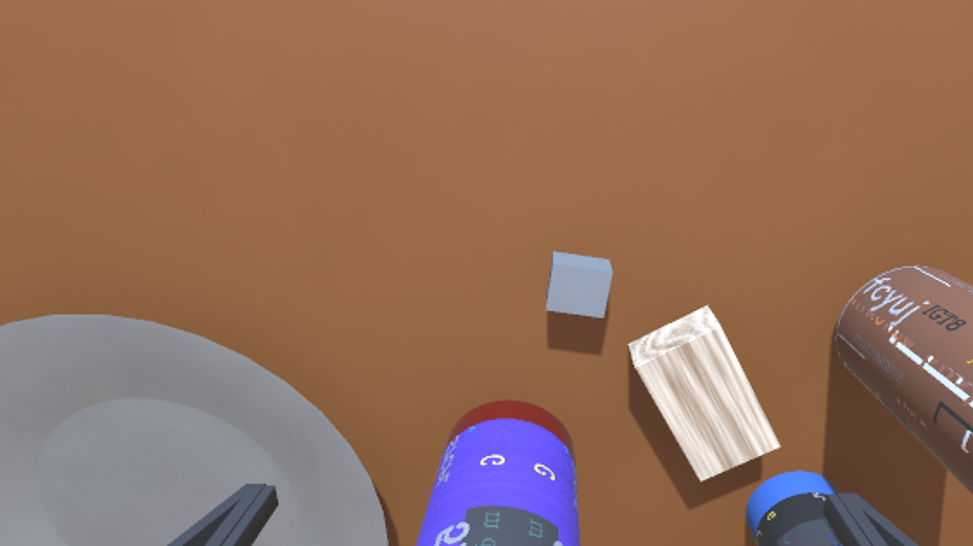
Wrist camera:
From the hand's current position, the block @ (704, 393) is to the right.
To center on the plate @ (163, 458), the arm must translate left.
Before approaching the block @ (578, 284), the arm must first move one centimetre right and one centimetre up.
